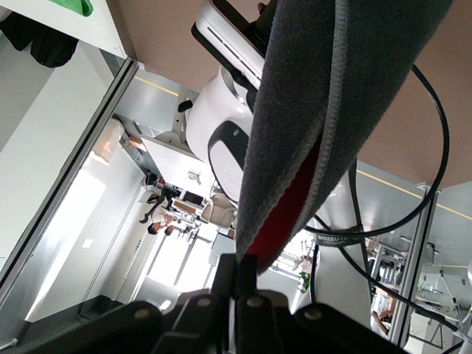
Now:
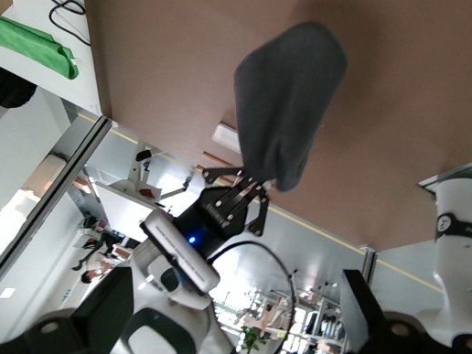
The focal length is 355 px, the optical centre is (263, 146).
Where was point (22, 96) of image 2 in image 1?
[64, 54]
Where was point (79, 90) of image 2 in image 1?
[97, 29]
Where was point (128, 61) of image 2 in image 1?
out of view
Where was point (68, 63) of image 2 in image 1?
out of view
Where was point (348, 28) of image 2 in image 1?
out of view
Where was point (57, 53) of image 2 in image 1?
out of view
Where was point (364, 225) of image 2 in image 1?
[422, 159]
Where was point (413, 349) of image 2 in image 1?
on the gripper
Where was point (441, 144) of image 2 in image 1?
out of view
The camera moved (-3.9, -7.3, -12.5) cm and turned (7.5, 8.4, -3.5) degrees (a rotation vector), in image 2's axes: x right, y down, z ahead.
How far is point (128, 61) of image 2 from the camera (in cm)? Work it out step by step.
Same point in image 1: out of view, so can't triangulate
Depth ≈ 95.3 cm
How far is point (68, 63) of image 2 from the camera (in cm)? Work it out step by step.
Same point in image 1: out of view, so can't triangulate
Depth ≈ 106.3 cm
